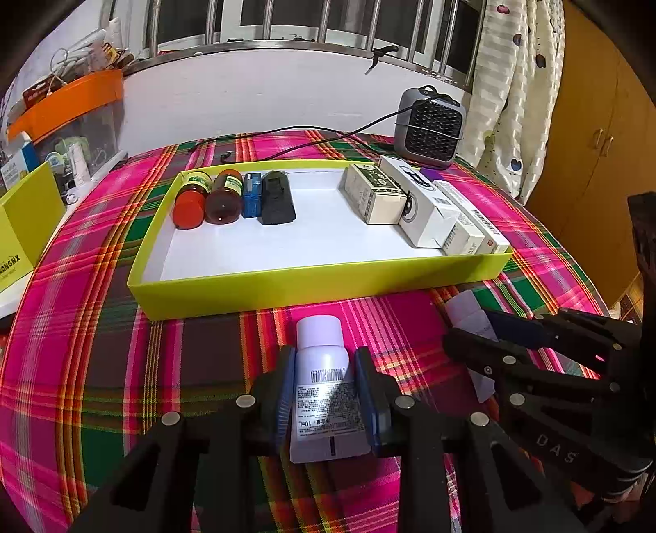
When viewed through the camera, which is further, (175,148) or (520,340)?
(175,148)

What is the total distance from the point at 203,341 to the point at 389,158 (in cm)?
23.5

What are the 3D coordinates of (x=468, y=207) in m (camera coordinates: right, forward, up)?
(0.133, 0.198, 0.075)

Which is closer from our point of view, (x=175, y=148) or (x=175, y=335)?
(x=175, y=335)

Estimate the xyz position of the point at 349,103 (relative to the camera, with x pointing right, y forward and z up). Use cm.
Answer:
(6.6, 55.5, 51.0)

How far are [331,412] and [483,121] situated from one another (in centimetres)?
93.4

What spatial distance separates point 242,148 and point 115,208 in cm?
21.5

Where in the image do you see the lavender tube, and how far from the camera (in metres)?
(461, 306), 0.141 metres

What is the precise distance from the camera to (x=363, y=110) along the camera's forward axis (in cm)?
58.0

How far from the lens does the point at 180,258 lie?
16.6cm

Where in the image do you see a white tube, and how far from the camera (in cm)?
(324, 394), 10.2 cm

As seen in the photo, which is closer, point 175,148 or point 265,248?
point 265,248

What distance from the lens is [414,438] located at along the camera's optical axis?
2.31 inches

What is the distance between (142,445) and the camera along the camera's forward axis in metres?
0.048

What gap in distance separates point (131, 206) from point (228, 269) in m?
0.185

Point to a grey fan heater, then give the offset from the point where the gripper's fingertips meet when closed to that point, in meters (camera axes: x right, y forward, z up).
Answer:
(431, 127), offset (0.173, 0.194, 0.298)

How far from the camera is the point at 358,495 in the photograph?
0.282 feet

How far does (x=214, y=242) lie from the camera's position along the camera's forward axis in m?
0.180

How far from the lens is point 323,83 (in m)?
0.495

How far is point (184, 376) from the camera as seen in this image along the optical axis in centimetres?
11.5

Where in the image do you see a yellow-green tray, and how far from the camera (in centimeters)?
[312, 287], 14.1 centimeters
